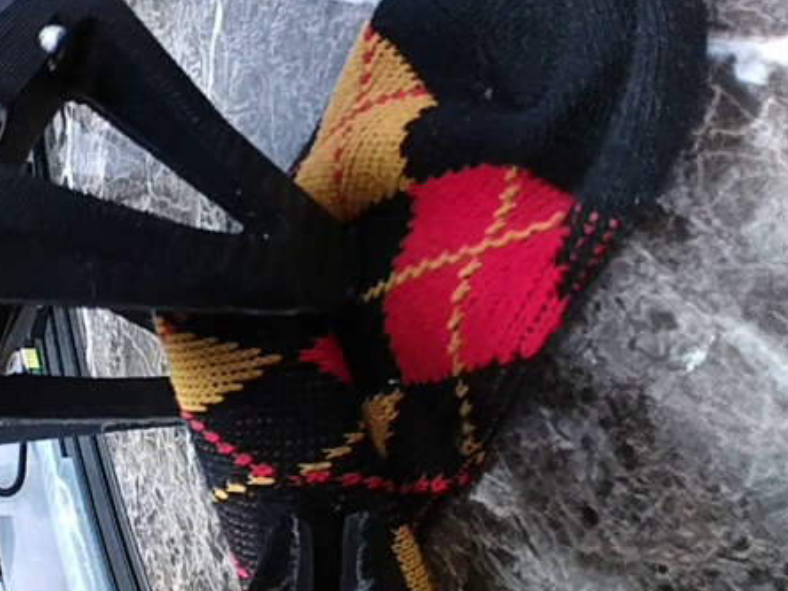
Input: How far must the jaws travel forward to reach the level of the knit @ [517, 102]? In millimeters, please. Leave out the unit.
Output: 18
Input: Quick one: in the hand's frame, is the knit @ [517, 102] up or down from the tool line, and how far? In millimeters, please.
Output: 69 up
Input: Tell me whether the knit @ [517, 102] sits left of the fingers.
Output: no
